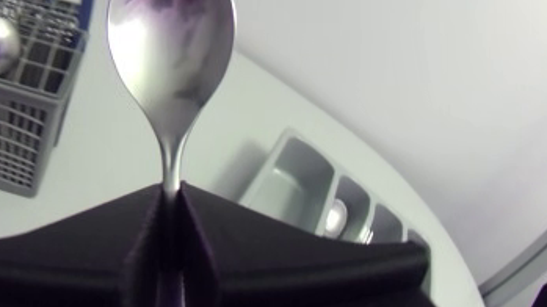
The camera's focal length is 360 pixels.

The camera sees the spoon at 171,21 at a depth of 99mm.
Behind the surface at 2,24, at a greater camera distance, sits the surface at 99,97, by 228mm.
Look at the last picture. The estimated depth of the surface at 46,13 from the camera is 233mm.
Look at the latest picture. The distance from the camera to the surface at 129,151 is 360mm.
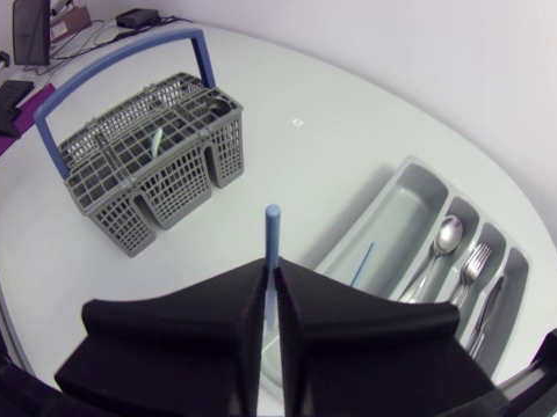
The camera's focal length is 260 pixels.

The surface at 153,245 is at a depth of 323mm.
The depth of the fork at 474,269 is 308mm.
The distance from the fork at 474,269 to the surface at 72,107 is 916mm.
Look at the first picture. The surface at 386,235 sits 477mm from the camera.
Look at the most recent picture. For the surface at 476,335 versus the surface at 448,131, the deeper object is the surface at 448,131.
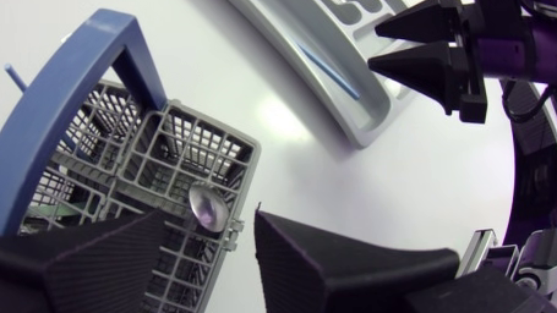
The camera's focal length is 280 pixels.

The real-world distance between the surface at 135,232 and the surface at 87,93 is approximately 45mm.
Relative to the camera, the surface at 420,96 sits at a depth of 399mm.
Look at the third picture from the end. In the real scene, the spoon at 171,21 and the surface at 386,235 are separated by 451mm, point to point.
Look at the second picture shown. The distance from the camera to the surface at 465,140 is 483mm.
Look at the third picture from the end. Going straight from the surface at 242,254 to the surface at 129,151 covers 341mm.
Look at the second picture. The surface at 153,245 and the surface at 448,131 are 622mm apart.
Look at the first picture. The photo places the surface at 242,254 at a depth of 53mm.
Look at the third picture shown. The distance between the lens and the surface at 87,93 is 64mm.
